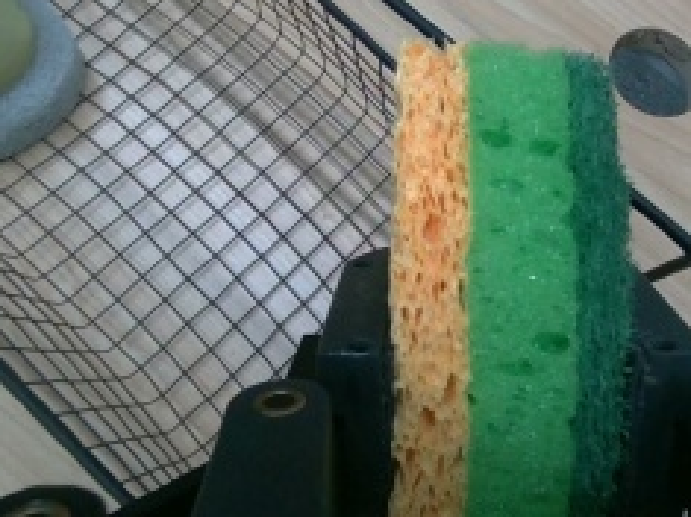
Prompt: How far away from the viewer does point (663, 503) sit in centimetres?
Response: about 7.3 cm

Prompt: Farther one, point (683, 415) or point (22, 483)?
Response: point (22, 483)

Prompt: How much distance separates the camera from point (560, 447) in centimetres?
Response: about 6.9 cm

Prompt: Determine the distance from point (683, 415) to the sponge at (510, 318). (in centimetres)
Response: about 2.4 cm

Prompt: Which has the larger distance to the camera, the sponge at (510, 318) or point (360, 139)?
Response: point (360, 139)

Prompt: If you measured straight from point (189, 204) to point (663, 503) with a ruler, what would you get in centimetres?
Response: about 23.3 cm

Prompt: Estimate how far from the lens point (201, 286) is. (in centimetres)
Response: about 26.6 cm

Prompt: What depth would a depth sensor at the camera report for point (189, 204) in centimetres?
Response: about 27.6 cm

